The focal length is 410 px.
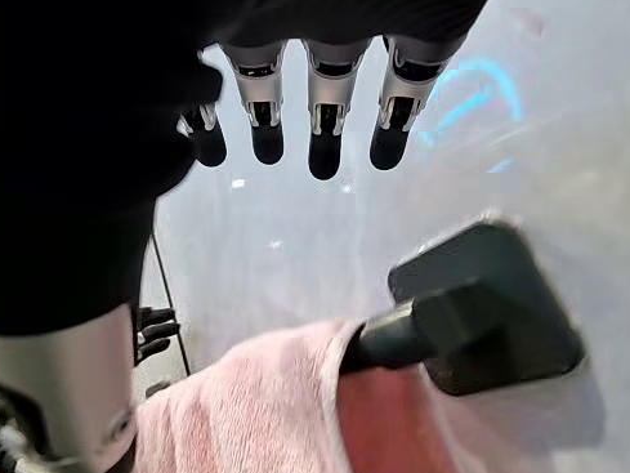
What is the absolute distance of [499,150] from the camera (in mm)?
221

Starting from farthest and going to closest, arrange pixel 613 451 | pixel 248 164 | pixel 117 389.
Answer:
pixel 248 164 → pixel 613 451 → pixel 117 389

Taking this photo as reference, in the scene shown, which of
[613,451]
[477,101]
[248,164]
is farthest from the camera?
[248,164]

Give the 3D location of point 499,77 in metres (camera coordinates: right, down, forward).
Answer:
(0.096, -0.083, 0.223)

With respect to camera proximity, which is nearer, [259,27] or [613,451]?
[259,27]

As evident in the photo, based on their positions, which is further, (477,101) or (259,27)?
(477,101)

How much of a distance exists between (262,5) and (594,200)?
0.18 m

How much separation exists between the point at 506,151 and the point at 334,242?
0.440 ft

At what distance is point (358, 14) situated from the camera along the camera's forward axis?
8.0 cm

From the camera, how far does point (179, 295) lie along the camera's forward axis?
0.53 meters

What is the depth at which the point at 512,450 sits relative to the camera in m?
0.21

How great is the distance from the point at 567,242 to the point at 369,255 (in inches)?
4.73

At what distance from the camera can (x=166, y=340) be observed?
0.48m

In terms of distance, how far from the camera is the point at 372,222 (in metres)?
0.28

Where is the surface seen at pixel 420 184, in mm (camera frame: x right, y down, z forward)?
(65, -32, 256)

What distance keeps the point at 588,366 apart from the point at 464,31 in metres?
0.17

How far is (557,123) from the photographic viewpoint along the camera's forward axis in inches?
7.93

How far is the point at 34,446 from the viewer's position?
69 millimetres

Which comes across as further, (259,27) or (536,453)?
(536,453)

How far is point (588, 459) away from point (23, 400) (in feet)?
0.74

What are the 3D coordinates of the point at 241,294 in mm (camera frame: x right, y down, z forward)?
(-76, 60, 410)

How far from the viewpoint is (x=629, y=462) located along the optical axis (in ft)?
0.58

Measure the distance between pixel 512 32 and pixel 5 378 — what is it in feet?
0.82
